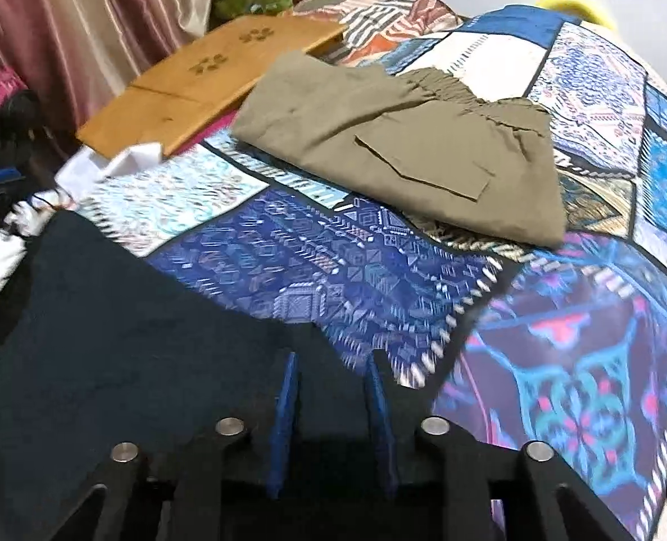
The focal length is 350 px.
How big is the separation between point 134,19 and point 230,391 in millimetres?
1566

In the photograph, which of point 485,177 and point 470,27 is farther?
point 470,27

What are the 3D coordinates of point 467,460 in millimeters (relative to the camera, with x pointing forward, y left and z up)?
(63, -29, -41)

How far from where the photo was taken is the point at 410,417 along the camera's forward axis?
0.272ft

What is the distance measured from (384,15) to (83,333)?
87.3 cm

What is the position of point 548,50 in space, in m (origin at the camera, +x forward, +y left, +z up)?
(0.360, -0.314, 0.324)

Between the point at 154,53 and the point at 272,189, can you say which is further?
the point at 154,53

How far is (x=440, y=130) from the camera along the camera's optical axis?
27.6cm

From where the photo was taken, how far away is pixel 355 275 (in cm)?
23.5

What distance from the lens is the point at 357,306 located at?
223 millimetres

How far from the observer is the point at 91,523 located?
0.043m

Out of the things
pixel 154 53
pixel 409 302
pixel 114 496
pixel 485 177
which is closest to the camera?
pixel 114 496

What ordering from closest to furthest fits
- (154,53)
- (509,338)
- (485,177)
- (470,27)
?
1. (509,338)
2. (485,177)
3. (470,27)
4. (154,53)

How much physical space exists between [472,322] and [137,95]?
0.684m

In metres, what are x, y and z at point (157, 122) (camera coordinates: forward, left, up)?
(0.468, 0.278, 0.238)

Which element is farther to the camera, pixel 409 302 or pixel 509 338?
pixel 409 302

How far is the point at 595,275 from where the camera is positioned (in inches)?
7.01

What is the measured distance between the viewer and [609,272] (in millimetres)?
175

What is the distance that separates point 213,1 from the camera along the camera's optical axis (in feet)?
3.837

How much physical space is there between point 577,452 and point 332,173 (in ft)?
0.878

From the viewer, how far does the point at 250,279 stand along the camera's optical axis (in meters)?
0.231

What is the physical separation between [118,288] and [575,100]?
517mm

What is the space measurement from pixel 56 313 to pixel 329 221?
209mm
